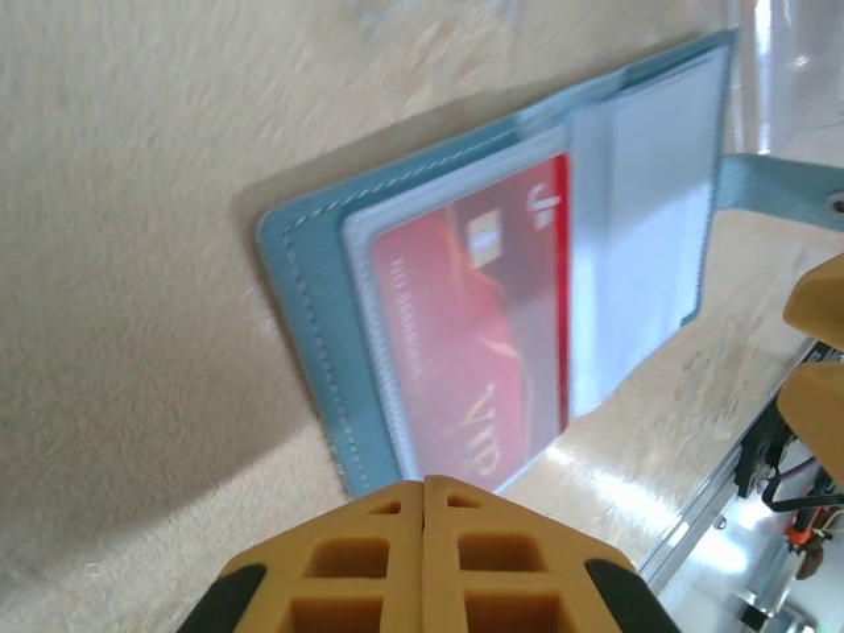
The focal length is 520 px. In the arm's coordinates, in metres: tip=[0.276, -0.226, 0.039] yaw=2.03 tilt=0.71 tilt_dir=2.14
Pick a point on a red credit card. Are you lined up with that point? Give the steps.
Red credit card: pixel (472, 297)
Where the gripper would land if it went straight down: (356, 447)
Error right in the image ≈ 0.028 m
Error up in the image ≈ 0.029 m
Image right, in the arm's axes = (cos(yaw), sin(yaw)) = (cos(2.03), sin(2.03)) = (-0.443, 0.896)
Image up, in the arm's axes = (-sin(yaw), cos(yaw)) = (-0.896, -0.443)
Move = error right × image right + error up × image up = 0.028 × (-0.443, 0.896) + 0.029 × (-0.896, -0.443) = (-0.038, 0.012) m
Target = tip + move = (0.276, -0.226) + (-0.038, 0.012) = (0.238, -0.214) m
Length of the move = √((-0.038)² + 0.012²) = 0.040 m
Lined up (within 0.02 m)? 0.040 ≥ 0.02, so no
